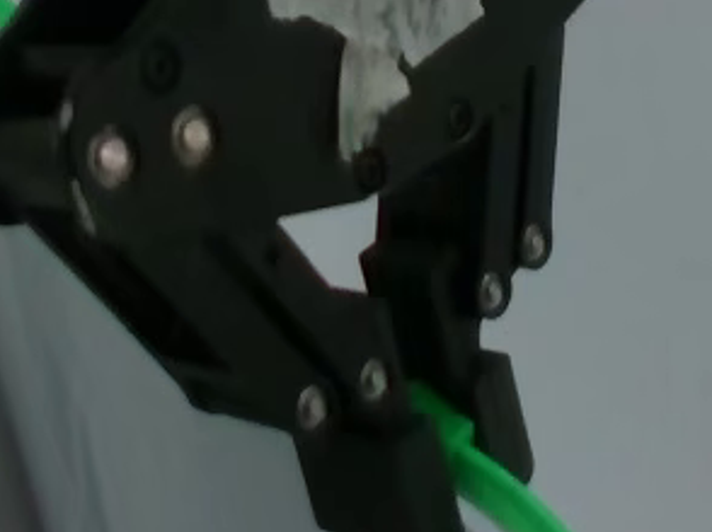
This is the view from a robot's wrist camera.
What distance separates the point at (596, 226) from the camera in cm? About 43.8 cm
Camera-to-point at (180, 47) range in cm? About 13.5 cm
The point at (567, 334) to the point at (672, 296), how far in cm? About 3.2 cm
Guess how far the point at (633, 49) is from the lens. Report lengths in cm. About 44.2 cm
Please compute the straight-line distance between the point at (180, 47) and the point at (596, 226). Report lengths in cm. About 31.5 cm
